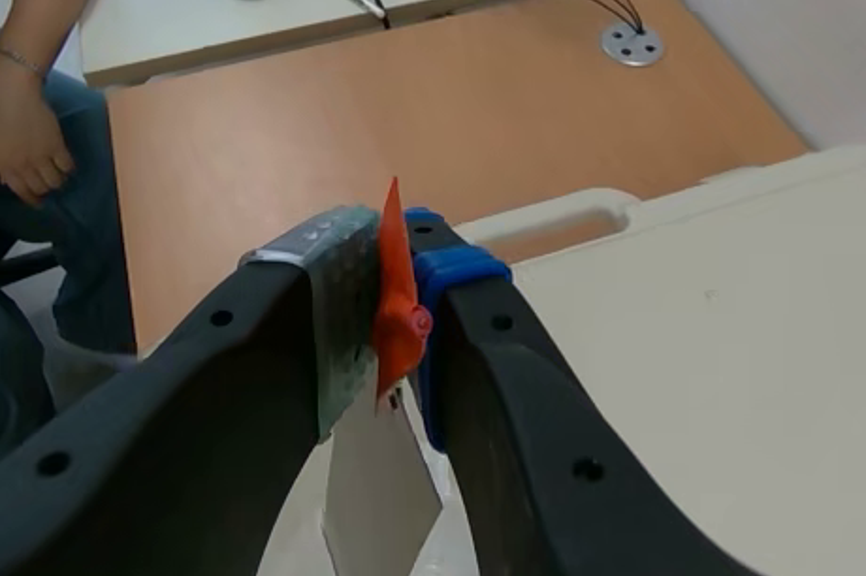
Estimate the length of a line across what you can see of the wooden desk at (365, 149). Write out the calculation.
Real size ≈ 68.7 cm
Opposite edges: (122, 221), (718, 45)
Apparent size = √((718 − 122)² + (221 − 45)²) = 621 px
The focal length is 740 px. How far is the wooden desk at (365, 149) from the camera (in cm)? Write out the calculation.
Depth = focal length × real size ÷ apparent size = 740 × 68.7 ÷ 621 = 81.9 cm
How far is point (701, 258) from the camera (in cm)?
43.7
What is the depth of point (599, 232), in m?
0.461
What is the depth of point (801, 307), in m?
0.419
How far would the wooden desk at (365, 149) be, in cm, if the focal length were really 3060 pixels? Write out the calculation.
Depth = focal length × real size ÷ apparent size = 3060 × 68.7 ÷ 621 = 338.5 cm
